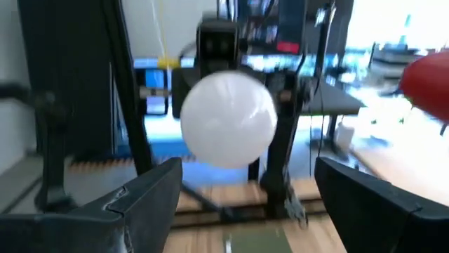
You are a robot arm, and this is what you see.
From the fingertips, the distance to the lightbulb at [228, 112] comes to 3 cm.
To point right at the red lamp shade at [424, 81], the image-frame shift for the gripper is up.
The arm's lateral step to align the jaws with the red lamp shade at [424, 81] is 13 cm right.
To be level with the red lamp shade at [424, 81], the gripper must still advance 7 cm.
